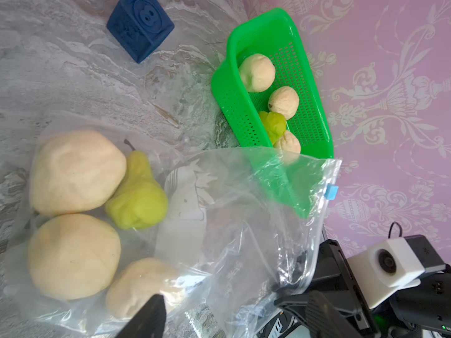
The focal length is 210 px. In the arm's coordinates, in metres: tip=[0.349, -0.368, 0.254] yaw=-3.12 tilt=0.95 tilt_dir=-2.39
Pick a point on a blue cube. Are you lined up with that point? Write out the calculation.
Blue cube: at (140, 25)
Spot straight below the gripper: (116, 249)
Gap right in the picture ≈ 0.019 m
Gap up in the picture ≈ 0.254 m
Picture right, in the arm's axes = (cos(yaw), sin(yaw)) = (cos(-3.12), sin(-3.12)) = (-1.000, -0.022)
Picture up, in the arm's axes = (-sin(yaw), cos(yaw)) = (0.022, -1.000)
Move = gap right × picture right + gap up × picture up = 0.019 × (-1.000, -0.022) + 0.254 × (0.022, -1.000) = (-0.013, -0.254) m
Goal = tip + move = (0.349, -0.368) + (-0.013, -0.254) = (0.336, -0.622) m
Distance to move = √((-0.013)² + (-0.254)²) = 0.254 m
Lined up (within 0.02 m)? 0.254 ≥ 0.02, so no
